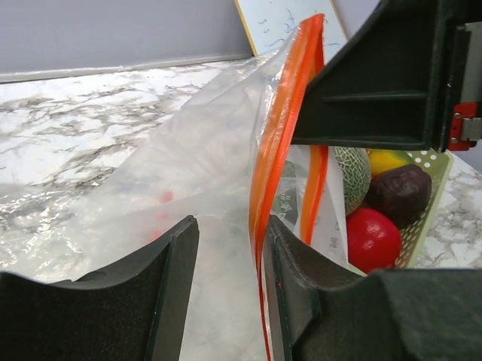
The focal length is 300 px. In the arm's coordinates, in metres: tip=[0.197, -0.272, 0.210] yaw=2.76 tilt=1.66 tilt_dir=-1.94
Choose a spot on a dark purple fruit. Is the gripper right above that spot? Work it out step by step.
Dark purple fruit: pixel (401, 191)
Where the gripper would land: (205, 345)
Offset right in the picture ≈ 0.211 m
Offset up in the picture ≈ 0.143 m
Picture right, in the arm's axes = (cos(yaw), sin(yaw)) = (cos(2.76), sin(2.76)) = (-0.928, 0.372)
Picture up, in the arm's axes = (-sin(yaw), cos(yaw)) = (-0.372, -0.928)
Move = offset right · picture right + offset up · picture up = 0.211 · (-0.928, 0.372) + 0.143 · (-0.372, -0.928) = (-0.249, -0.054) m
Target = tip + move = (0.197, -0.272) + (-0.249, -0.054) = (-0.052, -0.326) m
Length of the move = √((-0.249)² + (-0.054)²) = 0.255 m
Lined up (within 0.02 m)? 0.255 ≥ 0.02, so no
